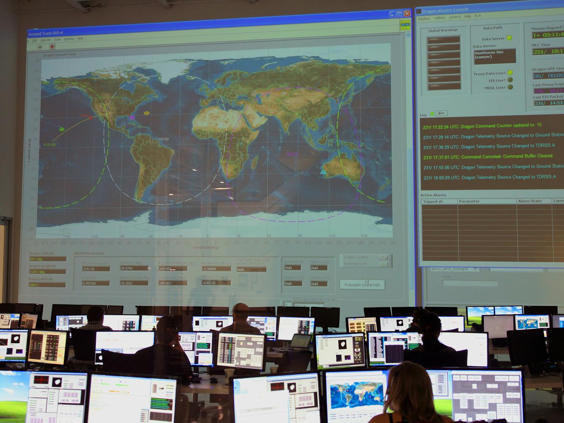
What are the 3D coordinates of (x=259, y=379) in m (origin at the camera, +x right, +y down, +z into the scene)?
(-0.11, 0.85, 3.11)

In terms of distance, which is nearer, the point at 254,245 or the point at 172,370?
the point at 172,370

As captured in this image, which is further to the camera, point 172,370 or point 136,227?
point 136,227

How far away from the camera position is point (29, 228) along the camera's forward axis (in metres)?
9.73

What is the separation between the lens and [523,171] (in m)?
8.38

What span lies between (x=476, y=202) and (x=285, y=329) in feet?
11.2

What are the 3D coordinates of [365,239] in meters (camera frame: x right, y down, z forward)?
(1.20, 0.39, 8.73)

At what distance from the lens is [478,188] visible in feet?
27.8

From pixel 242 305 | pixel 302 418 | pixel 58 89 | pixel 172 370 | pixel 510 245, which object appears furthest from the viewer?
pixel 58 89

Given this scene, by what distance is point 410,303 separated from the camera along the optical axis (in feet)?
28.0

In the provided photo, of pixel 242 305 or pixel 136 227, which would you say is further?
pixel 136 227

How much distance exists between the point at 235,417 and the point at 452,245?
6077mm

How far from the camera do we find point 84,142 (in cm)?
970

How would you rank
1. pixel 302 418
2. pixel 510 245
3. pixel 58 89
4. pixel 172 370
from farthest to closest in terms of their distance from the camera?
pixel 58 89 → pixel 510 245 → pixel 172 370 → pixel 302 418

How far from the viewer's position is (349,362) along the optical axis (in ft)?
16.8

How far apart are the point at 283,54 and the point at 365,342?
5.41 m

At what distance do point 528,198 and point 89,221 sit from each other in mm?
6501

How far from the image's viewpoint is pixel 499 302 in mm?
8370

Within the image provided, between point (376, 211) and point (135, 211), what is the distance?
366 centimetres

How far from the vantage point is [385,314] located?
6.83 m

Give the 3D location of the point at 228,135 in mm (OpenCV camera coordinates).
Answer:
(-799, -1151, 9294)

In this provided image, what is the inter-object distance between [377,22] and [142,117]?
3.82 meters

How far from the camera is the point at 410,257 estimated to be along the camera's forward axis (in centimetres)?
860
